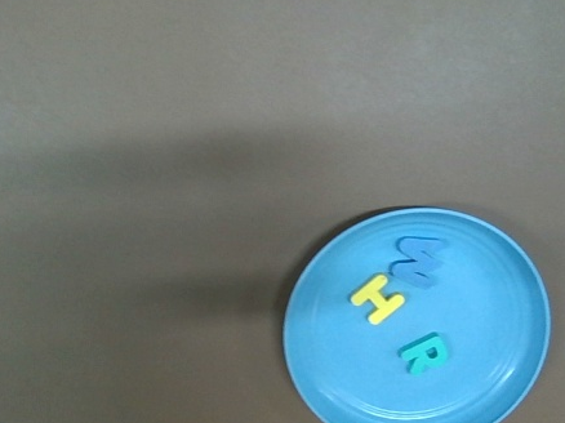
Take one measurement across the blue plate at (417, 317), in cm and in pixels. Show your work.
Actual size ≈ 19.6 cm
Edges: (284, 329), (548, 329)
Apparent size = 548 - 284 = 264 px
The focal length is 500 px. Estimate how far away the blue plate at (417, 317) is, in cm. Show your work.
Distance = focal length * actual size / apparent size = 500 * 19.6 / 264 = 37.1 cm
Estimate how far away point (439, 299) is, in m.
0.383
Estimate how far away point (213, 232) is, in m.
0.368
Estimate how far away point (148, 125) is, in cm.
34.6
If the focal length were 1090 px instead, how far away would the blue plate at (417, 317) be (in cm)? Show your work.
Distance = focal length * actual size / apparent size = 1090 * 19.6 / 264 = 80.9 cm
